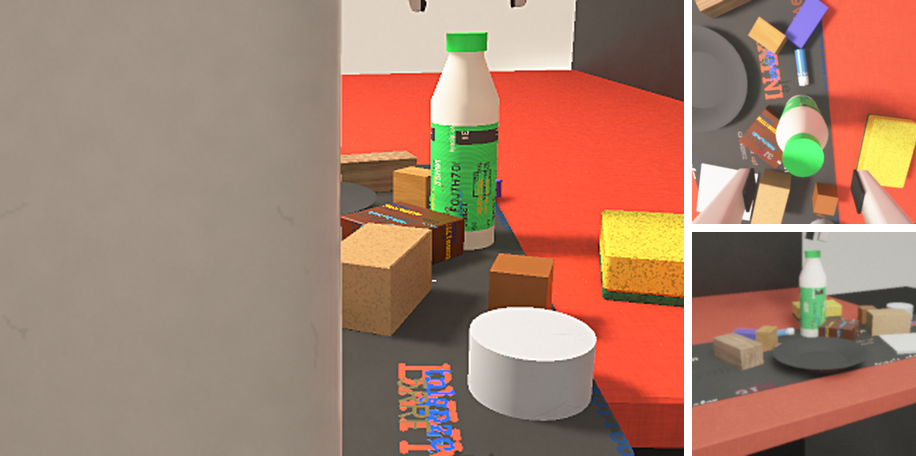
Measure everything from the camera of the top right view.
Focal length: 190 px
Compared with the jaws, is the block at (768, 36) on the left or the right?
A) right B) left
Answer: B
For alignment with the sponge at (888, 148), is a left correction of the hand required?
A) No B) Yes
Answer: A
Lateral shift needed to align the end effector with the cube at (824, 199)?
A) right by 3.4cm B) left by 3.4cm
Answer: A
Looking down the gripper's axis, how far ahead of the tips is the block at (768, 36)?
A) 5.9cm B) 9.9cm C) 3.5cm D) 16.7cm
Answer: D
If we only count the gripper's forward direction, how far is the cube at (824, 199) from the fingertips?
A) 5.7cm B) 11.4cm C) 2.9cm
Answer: B
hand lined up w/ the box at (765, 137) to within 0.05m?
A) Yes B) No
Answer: B
